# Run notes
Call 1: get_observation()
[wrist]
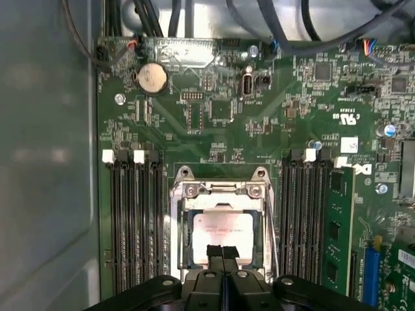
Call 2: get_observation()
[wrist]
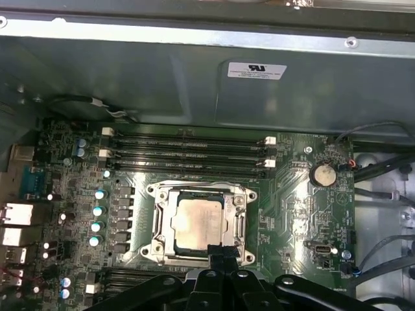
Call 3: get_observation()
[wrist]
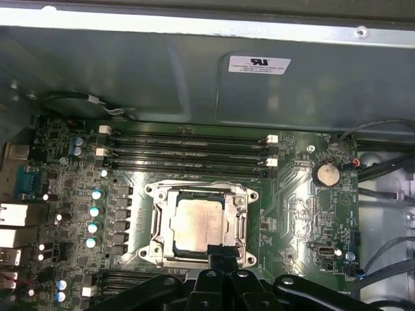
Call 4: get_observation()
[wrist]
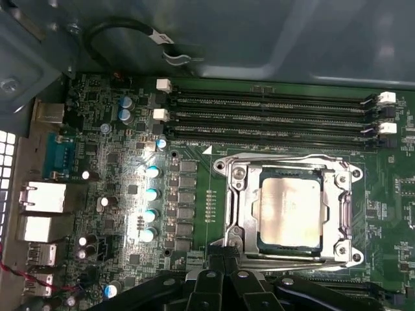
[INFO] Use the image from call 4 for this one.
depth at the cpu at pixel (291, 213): 16.8 cm
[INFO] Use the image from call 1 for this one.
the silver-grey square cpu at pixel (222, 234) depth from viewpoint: 18.5 cm
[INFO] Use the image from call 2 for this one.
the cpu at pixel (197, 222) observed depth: 23.0 cm
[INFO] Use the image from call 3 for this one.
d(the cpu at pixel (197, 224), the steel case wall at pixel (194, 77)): 12.6 cm
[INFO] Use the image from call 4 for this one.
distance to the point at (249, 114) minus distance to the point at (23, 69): 6.5 cm
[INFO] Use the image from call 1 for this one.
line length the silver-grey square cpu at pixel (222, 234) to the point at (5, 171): 13.4 cm
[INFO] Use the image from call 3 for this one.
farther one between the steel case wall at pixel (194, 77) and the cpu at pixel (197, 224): the cpu
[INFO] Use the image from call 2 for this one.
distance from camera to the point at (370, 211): 25.3 cm
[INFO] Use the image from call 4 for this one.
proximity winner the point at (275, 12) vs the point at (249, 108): the point at (275, 12)
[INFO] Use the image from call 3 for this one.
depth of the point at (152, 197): 23.4 cm
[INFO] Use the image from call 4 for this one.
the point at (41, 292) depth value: 15.5 cm
